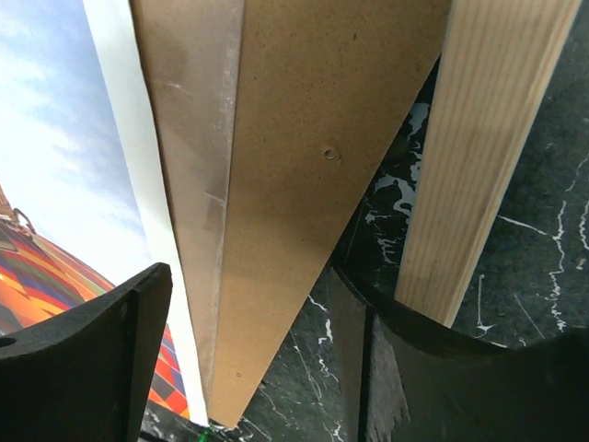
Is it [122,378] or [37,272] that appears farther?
[37,272]

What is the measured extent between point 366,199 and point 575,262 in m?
0.059

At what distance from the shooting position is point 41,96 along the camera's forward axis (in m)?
0.139

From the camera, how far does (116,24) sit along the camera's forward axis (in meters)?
0.109

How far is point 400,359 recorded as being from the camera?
0.233ft

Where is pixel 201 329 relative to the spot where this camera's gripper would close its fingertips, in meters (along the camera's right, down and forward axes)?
(-0.035, 0.042, 0.074)

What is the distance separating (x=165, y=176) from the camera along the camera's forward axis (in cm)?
14.5

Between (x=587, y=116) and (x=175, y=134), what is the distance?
0.110 m

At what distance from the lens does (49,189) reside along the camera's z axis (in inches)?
7.08

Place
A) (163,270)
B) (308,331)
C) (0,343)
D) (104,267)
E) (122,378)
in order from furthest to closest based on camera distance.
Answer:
(104,267), (308,331), (163,270), (122,378), (0,343)

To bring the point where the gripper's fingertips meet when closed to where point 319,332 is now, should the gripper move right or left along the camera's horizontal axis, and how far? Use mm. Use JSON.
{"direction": "right", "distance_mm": 29}

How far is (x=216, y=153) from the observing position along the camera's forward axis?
0.129 m

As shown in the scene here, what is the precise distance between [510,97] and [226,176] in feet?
0.276

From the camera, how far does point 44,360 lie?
0.061m

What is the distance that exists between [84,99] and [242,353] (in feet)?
0.506

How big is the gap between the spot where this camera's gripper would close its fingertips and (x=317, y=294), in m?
0.034

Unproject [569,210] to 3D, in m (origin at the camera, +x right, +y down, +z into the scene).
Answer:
(0.069, -0.003, 0.104)

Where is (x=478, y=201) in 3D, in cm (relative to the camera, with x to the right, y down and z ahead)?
(4.7, -0.5, 10.5)

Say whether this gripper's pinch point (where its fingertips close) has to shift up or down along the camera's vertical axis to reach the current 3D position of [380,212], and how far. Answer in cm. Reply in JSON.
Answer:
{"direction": "up", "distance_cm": 2.2}

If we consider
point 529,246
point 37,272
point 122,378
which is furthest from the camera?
point 37,272

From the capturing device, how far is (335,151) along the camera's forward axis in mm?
114

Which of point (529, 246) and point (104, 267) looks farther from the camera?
point (104, 267)

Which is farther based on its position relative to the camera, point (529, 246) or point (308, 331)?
point (308, 331)

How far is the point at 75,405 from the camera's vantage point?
0.230 ft

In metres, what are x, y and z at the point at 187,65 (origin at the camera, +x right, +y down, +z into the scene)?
(-0.030, -0.044, 0.111)

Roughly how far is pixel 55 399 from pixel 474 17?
0.104 metres

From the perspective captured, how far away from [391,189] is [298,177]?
0.028 m
